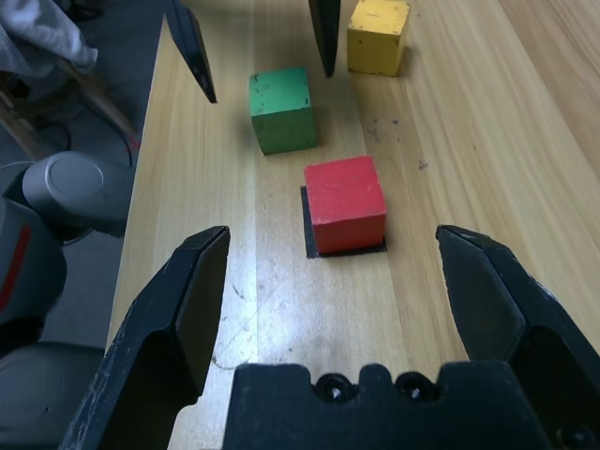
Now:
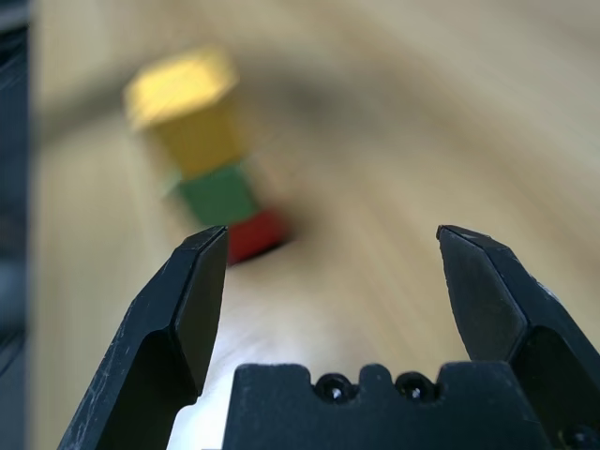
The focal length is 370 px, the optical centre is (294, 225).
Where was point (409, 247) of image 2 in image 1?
hidden
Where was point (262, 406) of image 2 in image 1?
on the gripper
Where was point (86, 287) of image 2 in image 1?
[174, 224]
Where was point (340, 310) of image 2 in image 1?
[420, 341]
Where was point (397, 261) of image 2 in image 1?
hidden
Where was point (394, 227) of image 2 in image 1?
hidden
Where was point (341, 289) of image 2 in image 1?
[428, 318]
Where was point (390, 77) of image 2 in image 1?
[558, 80]
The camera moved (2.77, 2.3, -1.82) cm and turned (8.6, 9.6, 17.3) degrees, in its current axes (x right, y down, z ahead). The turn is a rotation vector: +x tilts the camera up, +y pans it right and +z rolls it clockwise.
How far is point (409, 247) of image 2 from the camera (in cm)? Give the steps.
In image 1: hidden, so can't triangulate
Depth ≈ 23.1 cm
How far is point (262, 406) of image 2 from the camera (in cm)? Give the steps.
In image 1: it moves with the camera, so can't triangulate
Depth ≈ 5.8 cm
